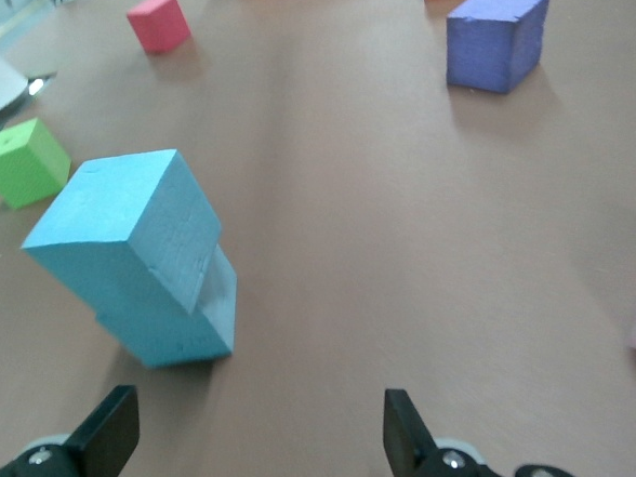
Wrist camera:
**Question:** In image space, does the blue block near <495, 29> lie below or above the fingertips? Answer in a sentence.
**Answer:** The blue block near <495, 29> appears above the fingertips in the image.

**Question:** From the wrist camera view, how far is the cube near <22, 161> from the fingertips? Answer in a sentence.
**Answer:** The cube near <22, 161> lies roughly 39.5 cm from the fingertips.

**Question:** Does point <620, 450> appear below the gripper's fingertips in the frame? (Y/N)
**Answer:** Y.

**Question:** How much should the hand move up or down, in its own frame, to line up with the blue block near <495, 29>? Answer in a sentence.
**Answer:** The gripper's vertical error to the blue block near <495, 29>, expressed in its own frame, is 21.1 cm up.

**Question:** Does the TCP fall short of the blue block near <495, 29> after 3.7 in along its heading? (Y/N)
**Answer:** Y

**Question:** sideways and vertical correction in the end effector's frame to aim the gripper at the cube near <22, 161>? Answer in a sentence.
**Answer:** In the tool frame, pointing the fingers straight at the cube near <22, 161> calls for a shift of 26.1 cm left and 11.4 cm up.

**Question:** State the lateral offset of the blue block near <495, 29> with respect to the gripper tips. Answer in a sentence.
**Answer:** The sideways correction needed to align the end effector with the blue block near <495, 29> is 17.5 cm right.

